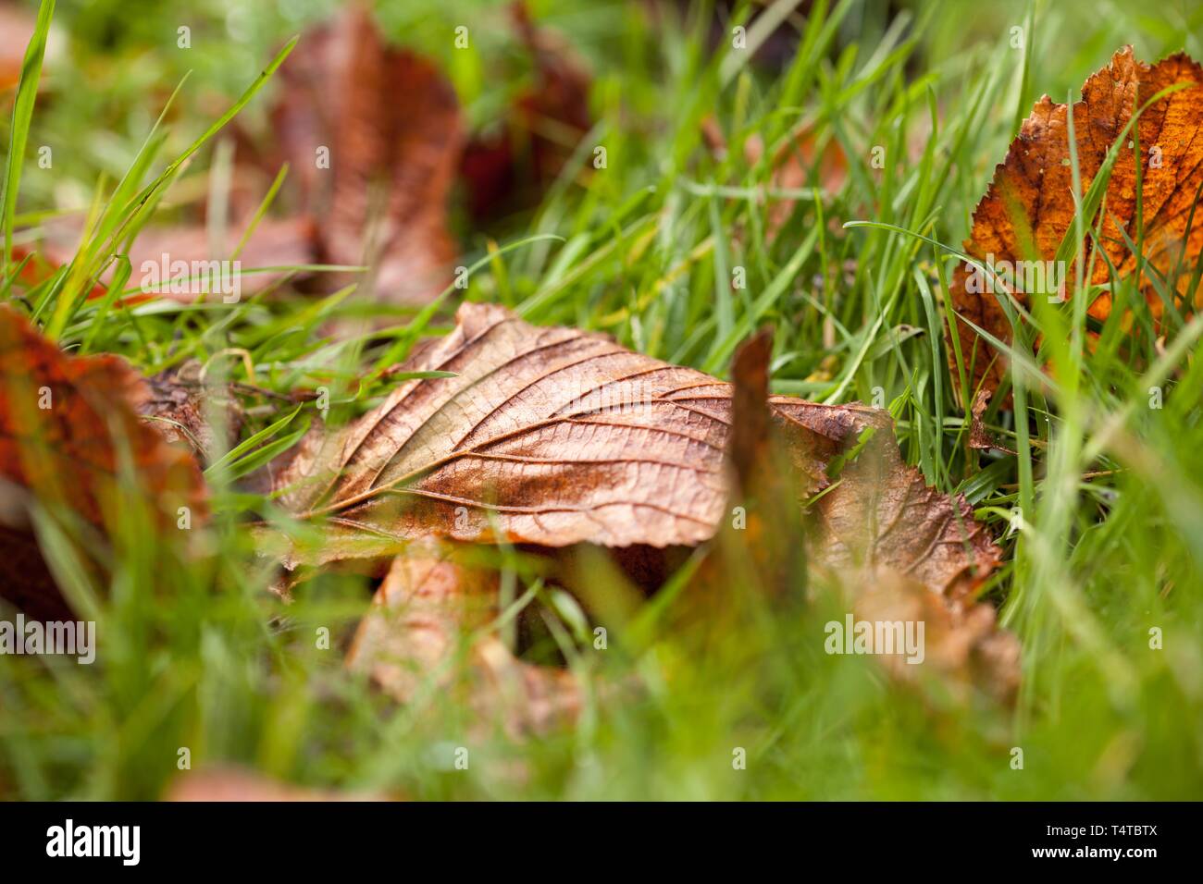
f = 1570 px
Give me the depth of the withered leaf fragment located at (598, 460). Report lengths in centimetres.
It's 24.1 cm away.
